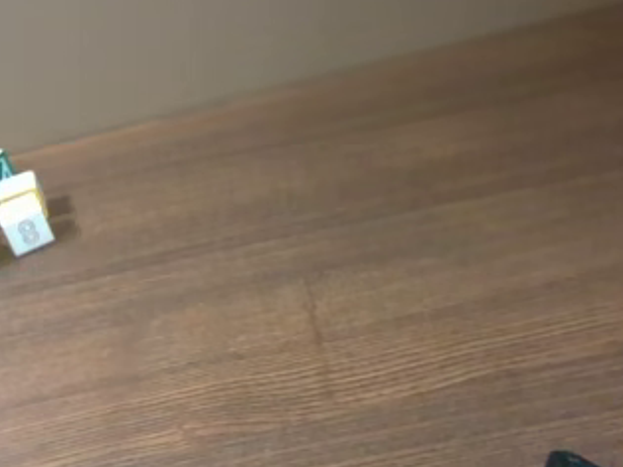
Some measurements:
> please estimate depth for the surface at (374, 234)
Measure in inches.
approximately 16.1 in
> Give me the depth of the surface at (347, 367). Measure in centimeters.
approximately 32.2 cm
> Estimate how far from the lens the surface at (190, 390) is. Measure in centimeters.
approximately 32.1 cm
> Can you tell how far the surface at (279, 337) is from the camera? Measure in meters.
approximately 0.345 m
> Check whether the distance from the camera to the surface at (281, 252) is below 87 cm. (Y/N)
Y
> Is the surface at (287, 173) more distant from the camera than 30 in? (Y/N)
N
